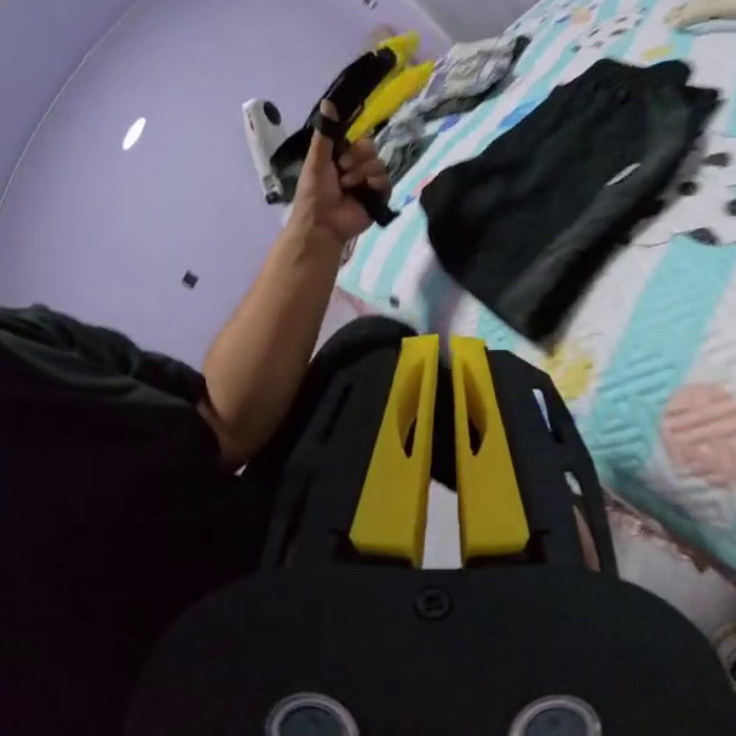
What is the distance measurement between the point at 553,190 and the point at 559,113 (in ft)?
0.578

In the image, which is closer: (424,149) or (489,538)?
(489,538)

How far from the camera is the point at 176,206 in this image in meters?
2.189

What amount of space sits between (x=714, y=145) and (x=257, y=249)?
269.3cm

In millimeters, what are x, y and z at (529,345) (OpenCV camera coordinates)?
(135, -18, 265)

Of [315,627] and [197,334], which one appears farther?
[197,334]

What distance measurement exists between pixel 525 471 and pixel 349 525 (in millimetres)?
40

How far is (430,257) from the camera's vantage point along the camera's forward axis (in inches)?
17.60

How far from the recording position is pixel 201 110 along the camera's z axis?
6.354ft

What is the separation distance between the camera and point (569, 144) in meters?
0.295

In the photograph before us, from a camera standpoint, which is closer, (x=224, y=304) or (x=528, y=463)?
(x=528, y=463)

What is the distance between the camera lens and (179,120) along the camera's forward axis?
192.1cm

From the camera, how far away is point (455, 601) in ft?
0.153

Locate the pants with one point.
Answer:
(565, 179)

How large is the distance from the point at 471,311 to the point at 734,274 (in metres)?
0.250

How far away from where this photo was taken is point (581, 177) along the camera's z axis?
25.8 cm

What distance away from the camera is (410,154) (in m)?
0.693

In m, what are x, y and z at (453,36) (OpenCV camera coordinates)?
(0.408, -2.055, 1.469)
